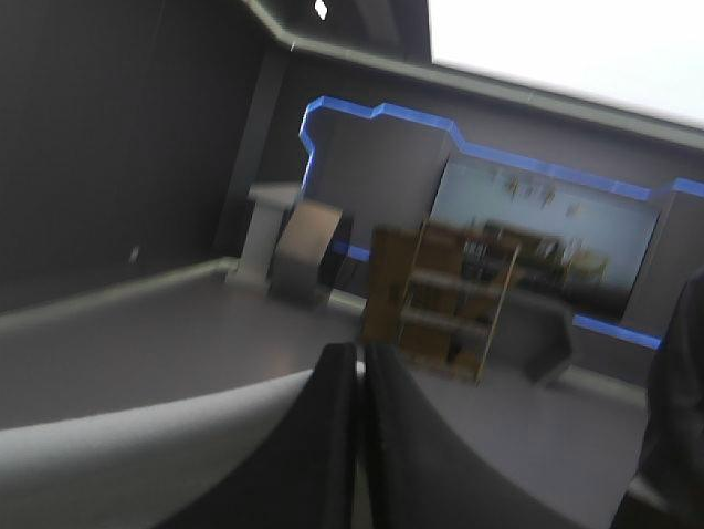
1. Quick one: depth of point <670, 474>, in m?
1.154 metres
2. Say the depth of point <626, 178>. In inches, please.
205.1 inches
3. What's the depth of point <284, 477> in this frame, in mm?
72 millimetres
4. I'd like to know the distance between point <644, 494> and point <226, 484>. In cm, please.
139.7 centimetres
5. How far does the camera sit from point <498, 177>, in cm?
538.5 centimetres
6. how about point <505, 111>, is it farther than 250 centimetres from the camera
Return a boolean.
True
